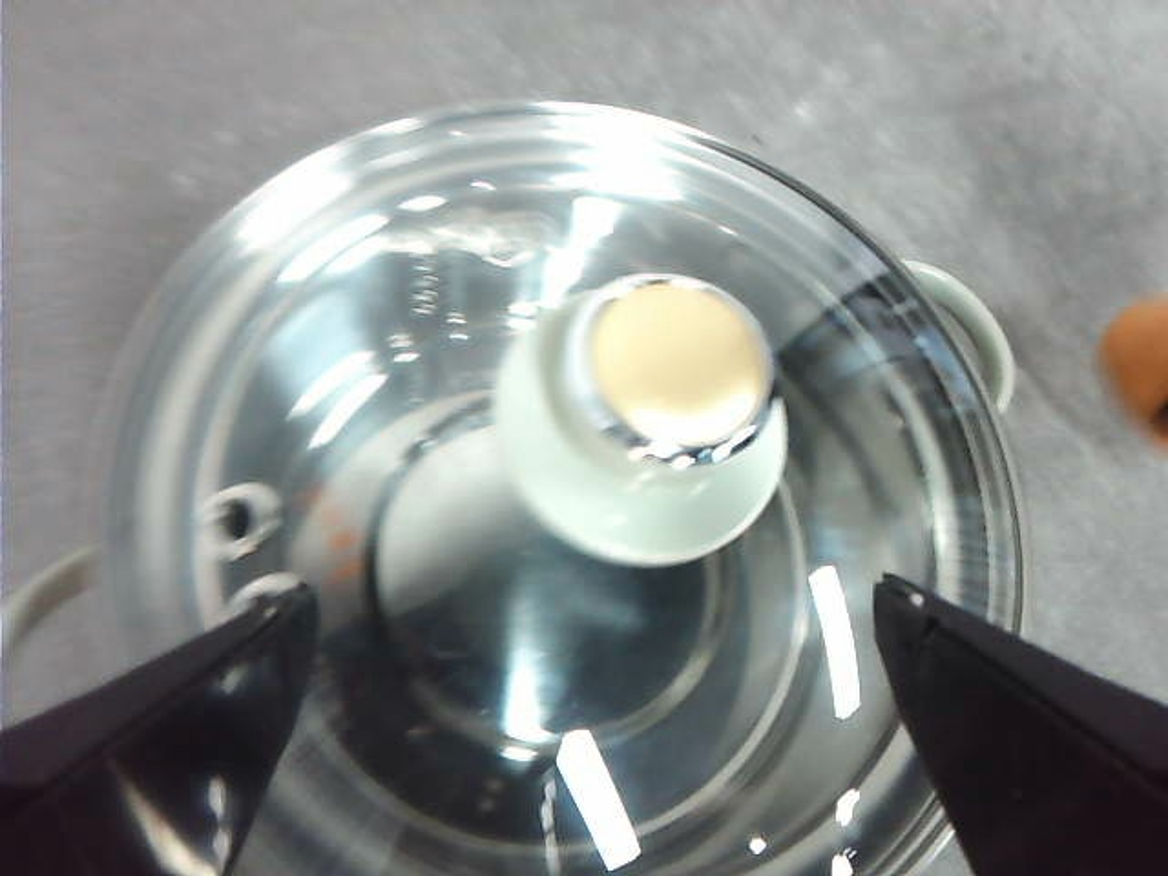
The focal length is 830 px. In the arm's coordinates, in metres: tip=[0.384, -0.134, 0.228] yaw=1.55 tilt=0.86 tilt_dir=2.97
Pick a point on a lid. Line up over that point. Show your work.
Lid: pixel (550, 495)
Going straight down, the gripper lands at: (509, 752)
Error right in the image ≈ -0.005 m, ignoring height (the point only appears right of the landing spot because of the viewpoint)
Error up in the image ≈ 0.035 m
Image right, in the arm's axes = (cos(yaw), sin(yaw)) = (cos(1.55), sin(1.55)) = (0.021, 1.000)
Image up, in the arm's axes = (-sin(yaw), cos(yaw)) = (-1.000, 0.021)
Move = error right × image right + error up × image up = -0.005 × (0.021, 1.000) + 0.035 × (-1.000, 0.021) = (-0.035, -0.004) m
New position = tip + move = (0.384, -0.134) + (-0.035, -0.004) = (0.349, -0.138) m
Length of the move = √((-0.035)² + (-0.004)²) = 0.035 m
Lined up to begin with (within 0.02 m)? 0.035 ≥ 0.02, so no
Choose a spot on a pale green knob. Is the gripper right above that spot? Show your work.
Pale green knob: pixel (679, 375)
Going straight down, the gripper lands at: (509, 752)
Error right in the image ≈ 0.019 m
Error up in the image ≈ 0.053 m
Image right, in the arm's axes = (cos(yaw), sin(yaw)) = (cos(1.55), sin(1.55)) = (0.021, 1.000)
Image up, in the arm's axes = (-sin(yaw), cos(yaw)) = (-1.000, 0.021)
Move = error right × image right + error up × image up = 0.019 × (0.021, 1.000) + 0.053 × (-1.000, 0.021) = (-0.053, 0.020) m
New position = tip + move = (0.384, -0.134) + (-0.053, 0.020) = (0.331, -0.114) m
Length of the move = √((-0.053)² + 0.020²) = 0.057 m
Lined up (within 0.02 m)? 0.057 ≥ 0.02, so no
